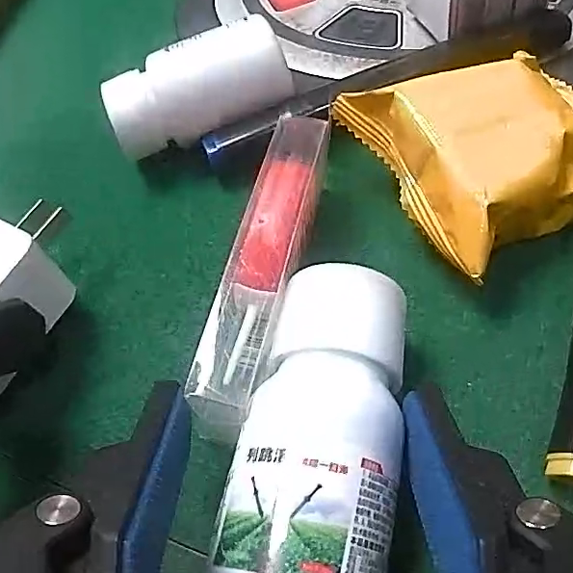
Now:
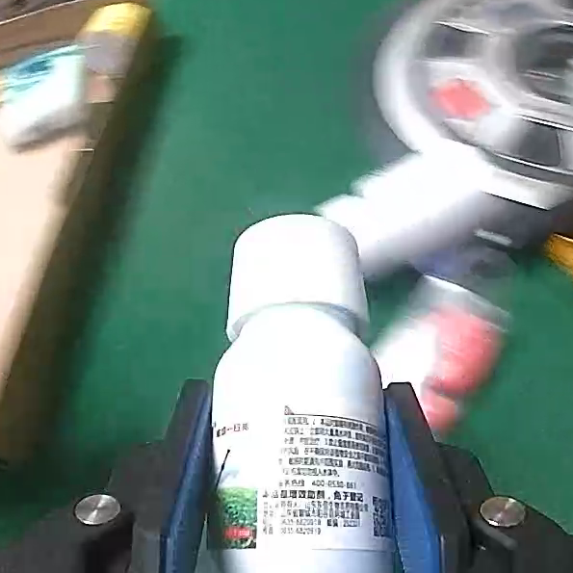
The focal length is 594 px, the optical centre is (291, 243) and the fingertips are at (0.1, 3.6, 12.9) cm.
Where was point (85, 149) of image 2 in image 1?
out of view
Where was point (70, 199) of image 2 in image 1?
out of view
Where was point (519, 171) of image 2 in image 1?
[328, 50]
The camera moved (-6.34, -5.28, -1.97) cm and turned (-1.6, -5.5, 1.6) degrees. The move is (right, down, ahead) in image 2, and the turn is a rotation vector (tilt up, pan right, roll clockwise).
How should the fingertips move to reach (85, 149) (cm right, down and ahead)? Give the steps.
In image 1: out of view, so can't triangulate
Estimated depth: about 28.3 cm
Right of the camera: about -10.4 cm
Down from the camera: about -4.7 cm
From the fingertips = (right, down, depth) - fingertips = (-10.4, -4.7, 28.3) - (0.1, 3.6, 12.9) = (-10.5, -8.3, 15.4) cm
Is that point where the fingertips would close? no
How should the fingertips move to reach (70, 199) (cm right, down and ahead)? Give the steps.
In image 1: out of view, so can't triangulate
Estimated depth: about 27.3 cm
Right of the camera: about -10.7 cm
Down from the camera: about -2.1 cm
From the fingertips = (right, down, depth) - fingertips = (-10.7, -2.1, 27.3) - (0.1, 3.6, 12.9) = (-10.8, -5.7, 14.4) cm
Is that point where the fingertips would close? no
